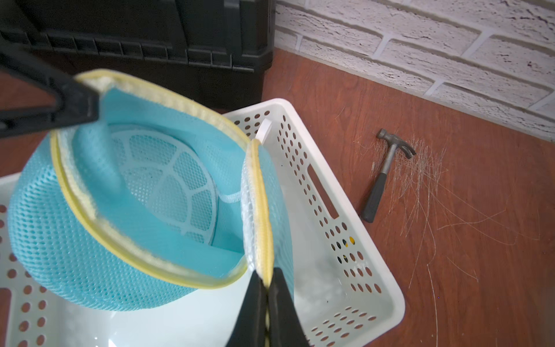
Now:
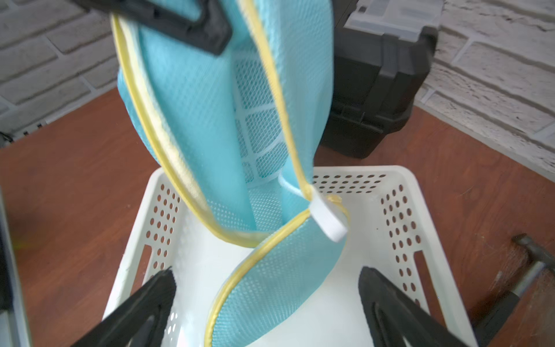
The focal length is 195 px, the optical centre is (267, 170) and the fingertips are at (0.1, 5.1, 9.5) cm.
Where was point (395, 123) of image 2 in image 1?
[262, 58]
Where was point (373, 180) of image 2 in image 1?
[261, 119]
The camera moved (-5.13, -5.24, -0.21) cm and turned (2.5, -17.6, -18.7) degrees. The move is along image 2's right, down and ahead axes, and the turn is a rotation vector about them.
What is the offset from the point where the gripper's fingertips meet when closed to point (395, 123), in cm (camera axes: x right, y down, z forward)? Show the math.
Same point in image 1: (262, 58)
Lens distortion: small, but non-square pixels can throw off triangulation
Estimated depth ≈ 24.8 cm
Right of the camera ≈ 16.3 cm
Down from the camera ≈ -5.6 cm
From the fingertips = (right, down, depth) - fingertips = (16.3, -5.6, 24.8) - (0.1, 5.1, 9.5) = (16.2, -10.7, 15.3) cm
Between the fingers? no
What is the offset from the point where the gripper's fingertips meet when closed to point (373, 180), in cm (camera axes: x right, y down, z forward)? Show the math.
Same point in image 1: (261, 119)
Lens distortion: small, but non-square pixels can throw off triangulation
Estimated depth ≈ 26.5 cm
Right of the camera ≈ 14.4 cm
Down from the camera ≈ 1.2 cm
From the fingertips = (right, down, depth) - fingertips = (14.4, 1.2, 26.5) - (0.1, 5.1, 9.5) = (14.3, -3.9, 17.0) cm
Between the fingers? no
